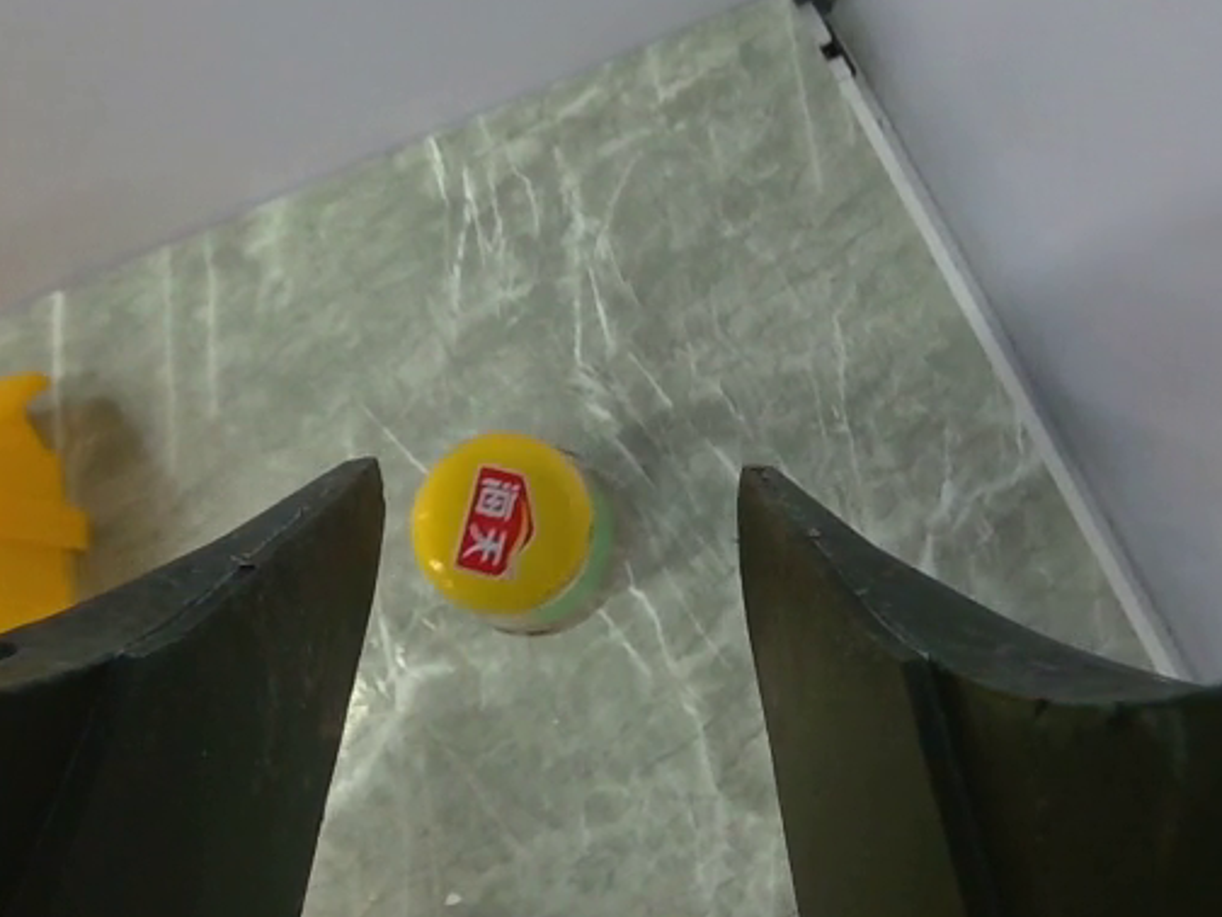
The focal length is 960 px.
To fit around the yellow-capped sauce bottle, the fingers should spread 3.7 cm.
The range from the camera to the yellow-capped sauce bottle is 17.0 cm.
